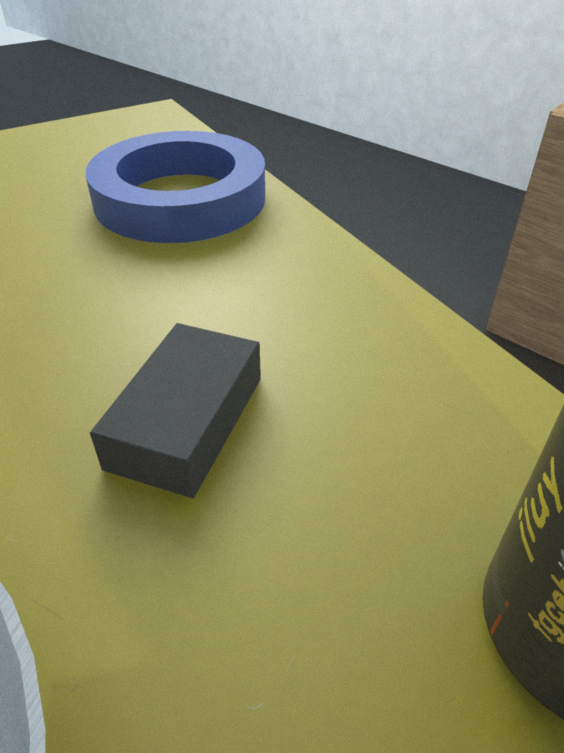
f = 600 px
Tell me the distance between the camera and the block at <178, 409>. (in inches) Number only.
8.9
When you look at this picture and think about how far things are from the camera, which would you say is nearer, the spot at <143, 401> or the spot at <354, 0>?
spot at <143, 401>
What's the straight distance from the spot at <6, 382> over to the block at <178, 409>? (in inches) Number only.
3.8
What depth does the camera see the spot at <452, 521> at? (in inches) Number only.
8.5
